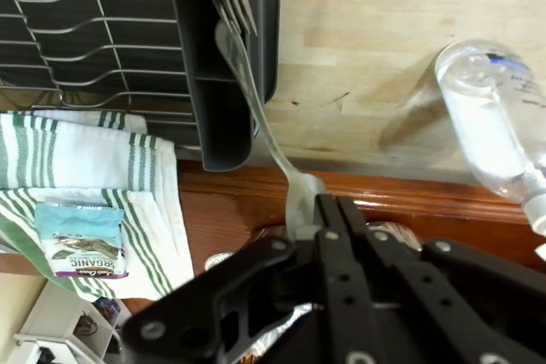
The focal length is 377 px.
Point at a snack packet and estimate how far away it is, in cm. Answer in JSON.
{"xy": [82, 241], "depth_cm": 42.7}
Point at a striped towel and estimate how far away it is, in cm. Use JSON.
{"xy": [80, 153], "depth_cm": 41.7}
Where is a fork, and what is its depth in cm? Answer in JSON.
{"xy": [241, 10], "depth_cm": 26.9}
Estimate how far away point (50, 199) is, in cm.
42.6
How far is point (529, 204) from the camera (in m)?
0.30
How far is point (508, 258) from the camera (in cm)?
45.7
